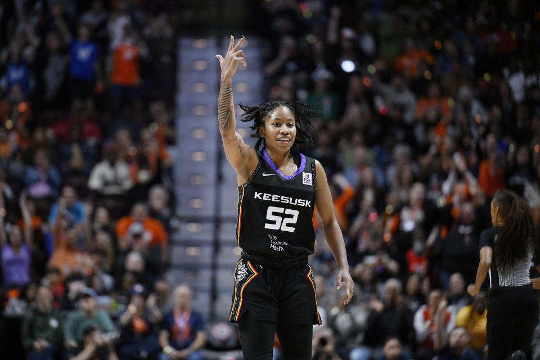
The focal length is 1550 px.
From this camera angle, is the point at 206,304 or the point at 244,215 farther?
the point at 206,304

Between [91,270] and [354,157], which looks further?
[354,157]

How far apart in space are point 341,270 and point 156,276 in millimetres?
12657

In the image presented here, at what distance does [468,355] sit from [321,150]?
32.8ft

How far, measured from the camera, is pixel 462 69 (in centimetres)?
2241

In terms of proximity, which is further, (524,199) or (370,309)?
(370,309)

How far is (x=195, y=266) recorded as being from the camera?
77.5ft

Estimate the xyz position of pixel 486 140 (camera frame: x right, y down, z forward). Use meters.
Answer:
(2.61, -0.47, 18.62)

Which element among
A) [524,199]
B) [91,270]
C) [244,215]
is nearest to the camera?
[244,215]

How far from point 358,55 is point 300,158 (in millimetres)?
18705

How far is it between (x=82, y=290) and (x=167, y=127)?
23.3 feet

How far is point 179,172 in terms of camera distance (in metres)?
26.1

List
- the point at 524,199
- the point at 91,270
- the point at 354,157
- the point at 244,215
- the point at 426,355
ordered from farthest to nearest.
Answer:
1. the point at 354,157
2. the point at 91,270
3. the point at 426,355
4. the point at 524,199
5. the point at 244,215

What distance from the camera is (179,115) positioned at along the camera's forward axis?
27.7 m

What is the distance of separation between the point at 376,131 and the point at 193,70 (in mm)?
5230

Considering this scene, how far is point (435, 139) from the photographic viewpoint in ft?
75.2

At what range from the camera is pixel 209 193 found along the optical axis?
2547 centimetres

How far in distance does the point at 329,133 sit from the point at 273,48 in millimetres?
4124

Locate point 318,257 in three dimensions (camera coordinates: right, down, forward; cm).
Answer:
(69, 110, 2198)

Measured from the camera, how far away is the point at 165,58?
28.9 m

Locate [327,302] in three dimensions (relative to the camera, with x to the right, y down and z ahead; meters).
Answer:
(0.73, 1.57, 19.80)

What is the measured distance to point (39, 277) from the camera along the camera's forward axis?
21.8 m

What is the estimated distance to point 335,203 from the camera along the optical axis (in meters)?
23.1
